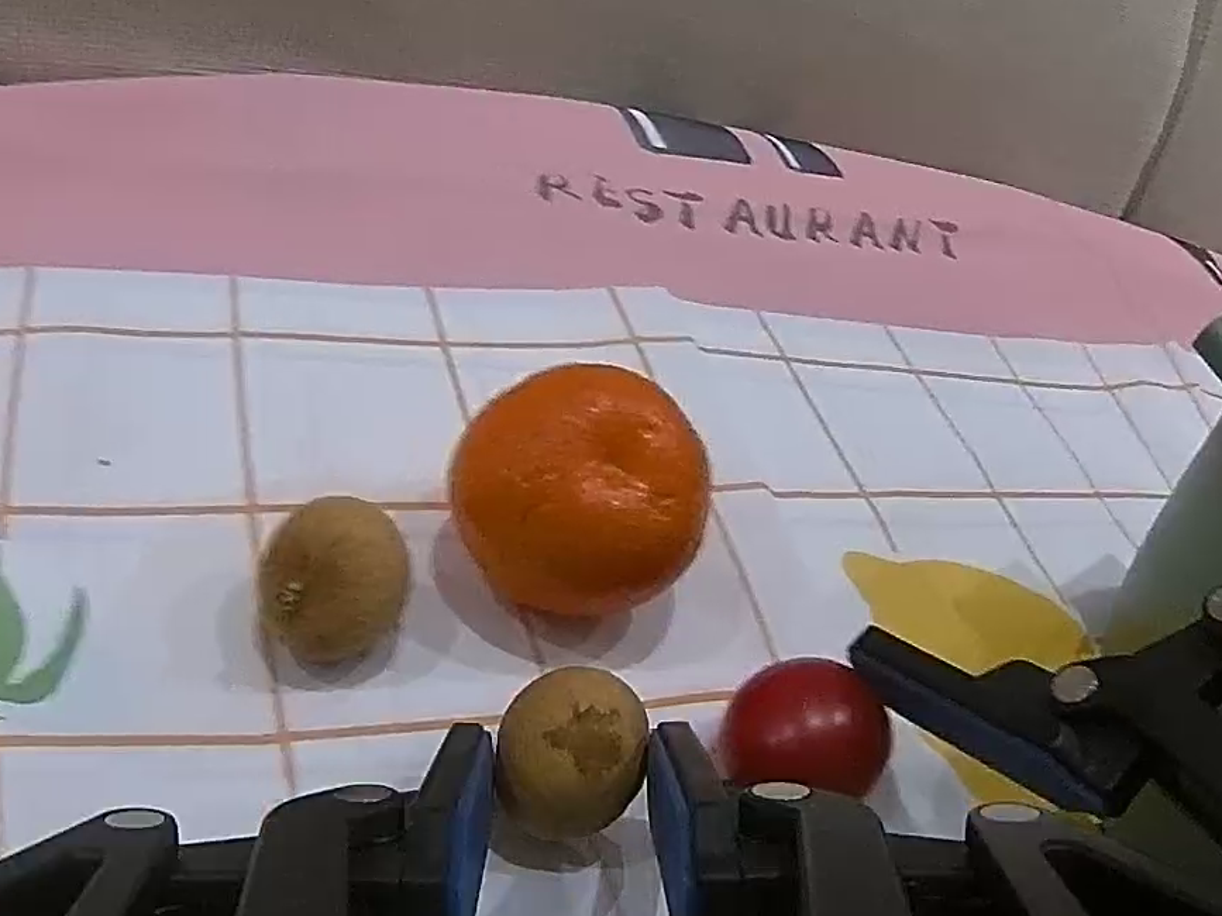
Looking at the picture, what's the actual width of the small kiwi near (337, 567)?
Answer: 2.5 centimetres
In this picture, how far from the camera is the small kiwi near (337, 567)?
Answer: The depth is 16.8 centimetres.
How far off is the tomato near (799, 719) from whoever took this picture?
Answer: The tomato near (799, 719) sits about 17.3 centimetres away.
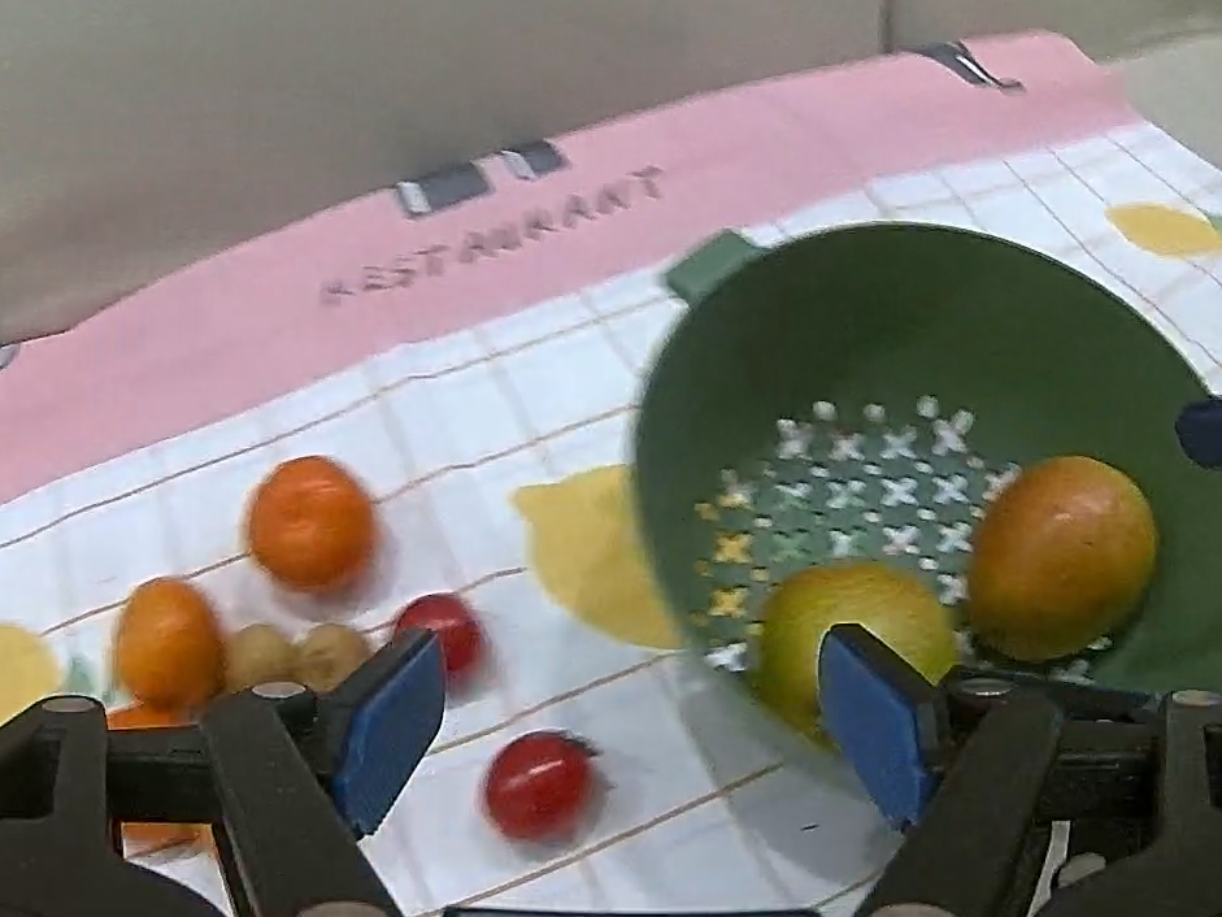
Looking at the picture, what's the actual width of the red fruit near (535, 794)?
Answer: 3.2 centimetres
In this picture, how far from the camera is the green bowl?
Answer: The depth is 35.9 centimetres.
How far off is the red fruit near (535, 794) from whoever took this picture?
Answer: The red fruit near (535, 794) sits about 26.3 centimetres away.
